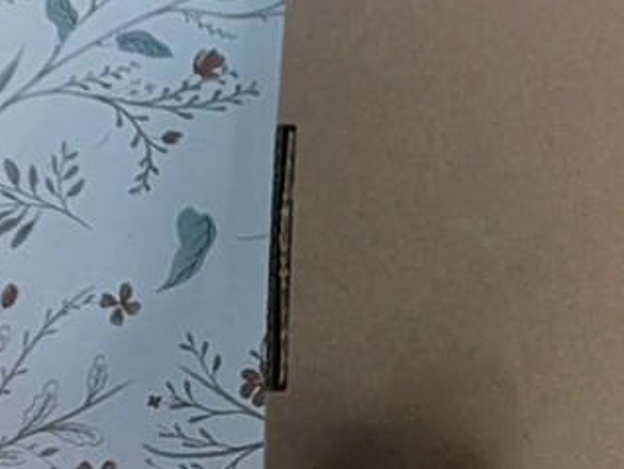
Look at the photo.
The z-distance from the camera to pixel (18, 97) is 22.5cm.
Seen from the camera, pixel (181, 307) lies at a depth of 20.2cm.
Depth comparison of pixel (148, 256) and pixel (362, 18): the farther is pixel (148, 256).
